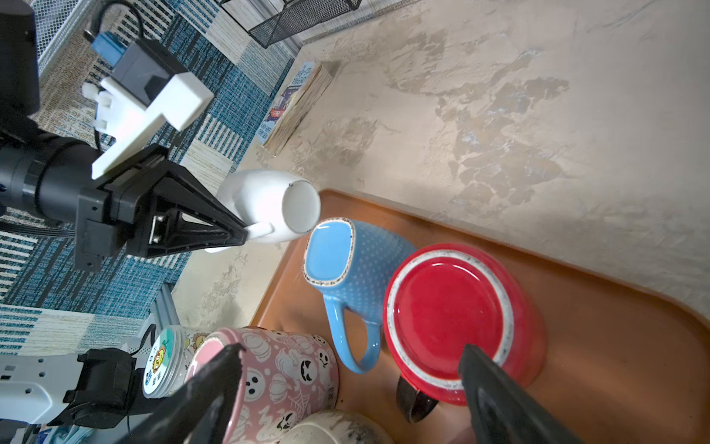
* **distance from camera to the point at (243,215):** 24.9 cm
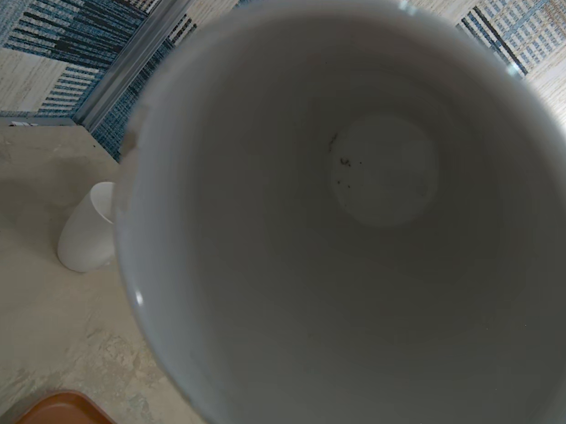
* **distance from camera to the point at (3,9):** 43.4 cm
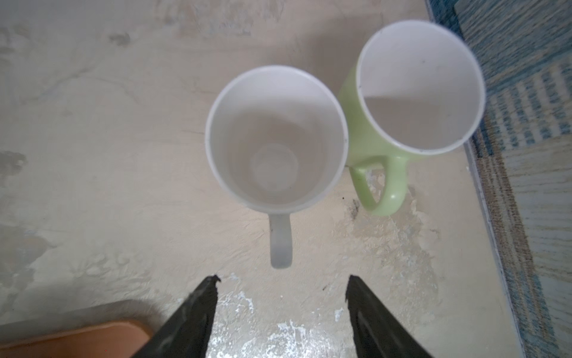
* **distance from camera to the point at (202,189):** 20.8 cm
